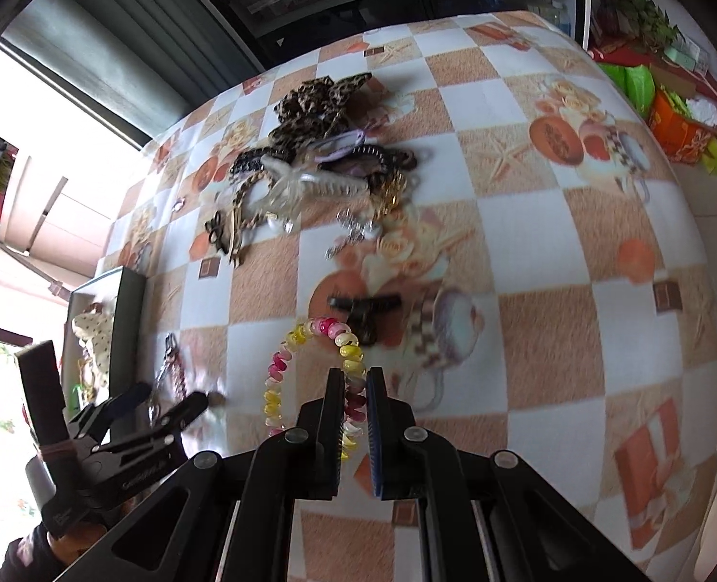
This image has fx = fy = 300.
<question>Compute the depth of the checked oilcloth at (529, 226) in camera coordinates.
A. 160 mm
B. 347 mm</question>
<answer>A</answer>
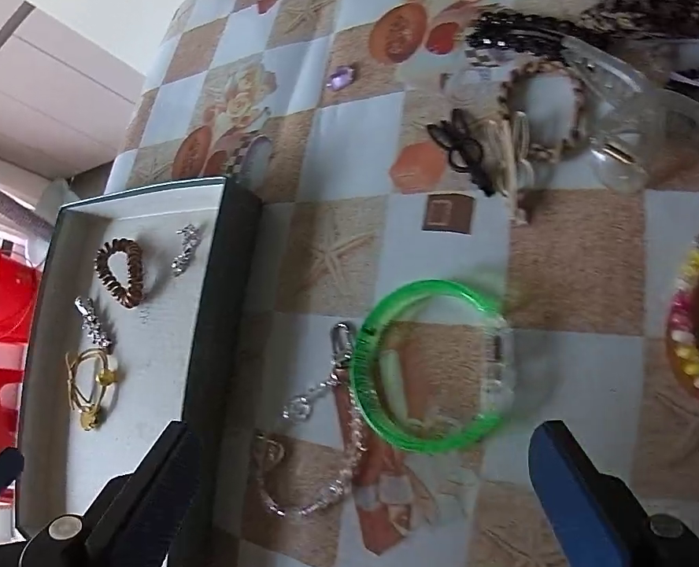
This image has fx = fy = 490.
<question>Compute the depth of the shallow grey tray at (210, 392) in camera coordinates.
A. 261 mm
B. 1029 mm
C. 518 mm
D. 2042 mm</question>
<answer>A</answer>
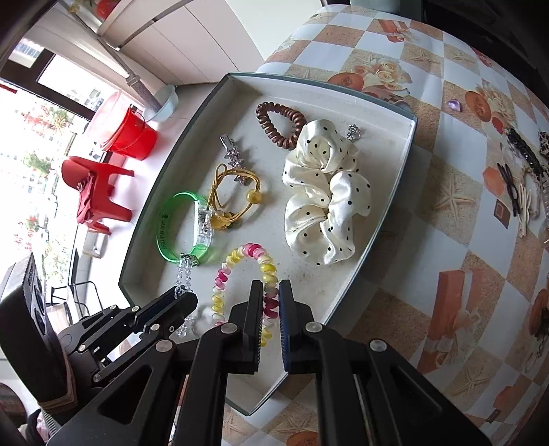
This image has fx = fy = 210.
<question>Compute the depth of the yellow bead elastic at (233, 199) in camera coordinates.
A. 199 mm
B. 135 mm</question>
<answer>A</answer>
